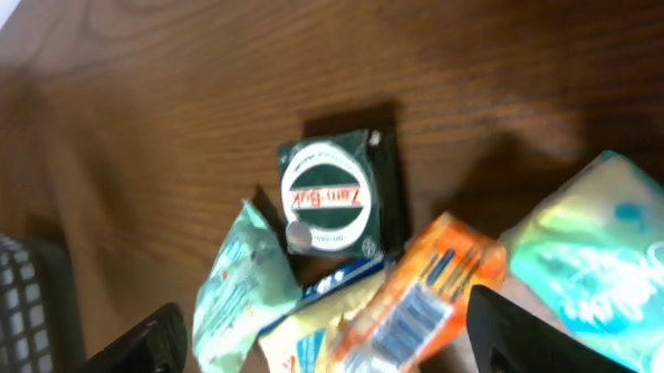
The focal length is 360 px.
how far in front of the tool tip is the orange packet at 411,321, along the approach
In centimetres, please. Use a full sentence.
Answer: To be level with the orange packet at 411,321, the gripper must still advance 2.6 centimetres.
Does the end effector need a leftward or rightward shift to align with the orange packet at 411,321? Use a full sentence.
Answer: To center on the orange packet at 411,321, the arm must translate right.
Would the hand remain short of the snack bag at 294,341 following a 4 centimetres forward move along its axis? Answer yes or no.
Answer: yes
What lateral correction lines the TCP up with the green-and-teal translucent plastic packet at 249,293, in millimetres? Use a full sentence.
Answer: The lateral move that lines the hand up with the green-and-teal translucent plastic packet at 249,293 is 40 millimetres left.
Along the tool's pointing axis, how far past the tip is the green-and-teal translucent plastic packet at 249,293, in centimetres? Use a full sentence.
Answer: Projected onto the approach axis, the distance from the fingertips to the green-and-teal translucent plastic packet at 249,293 comes to 10.0 centimetres.
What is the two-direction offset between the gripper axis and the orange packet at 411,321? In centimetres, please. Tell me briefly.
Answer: It's 3.4 centimetres right and 2.4 centimetres down.
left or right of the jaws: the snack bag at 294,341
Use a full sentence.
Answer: In this image, the snack bag at 294,341 sits on the gripper's left.
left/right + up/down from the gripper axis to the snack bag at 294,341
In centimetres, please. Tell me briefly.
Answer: Shift 1.2 centimetres left and 8.9 centimetres down.
